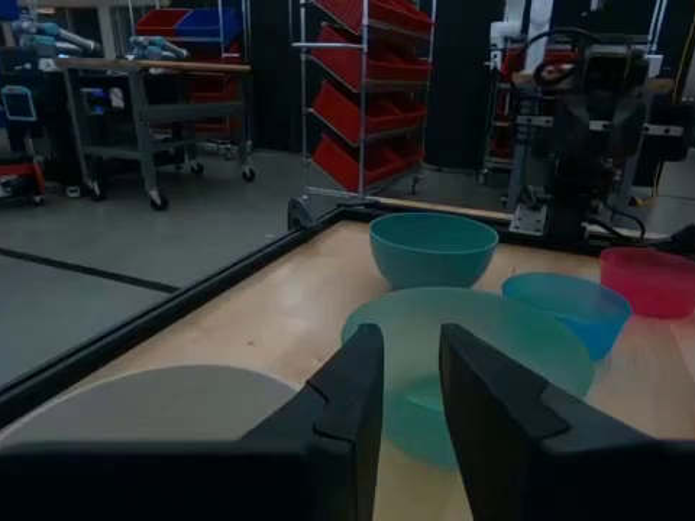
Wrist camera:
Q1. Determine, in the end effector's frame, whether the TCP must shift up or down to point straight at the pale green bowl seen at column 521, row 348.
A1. down

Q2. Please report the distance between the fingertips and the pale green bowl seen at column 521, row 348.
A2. 27.4 cm

